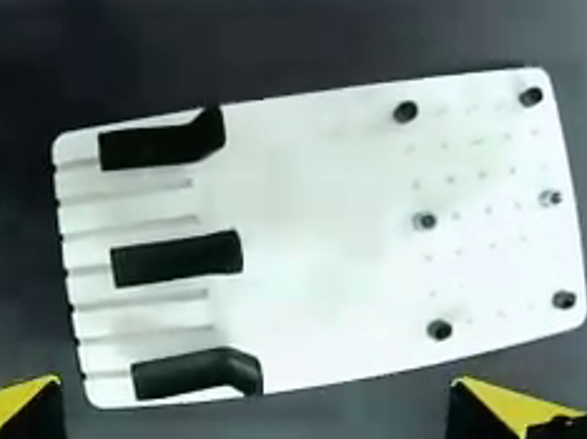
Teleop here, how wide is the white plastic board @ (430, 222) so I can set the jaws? roughly 0.158 m
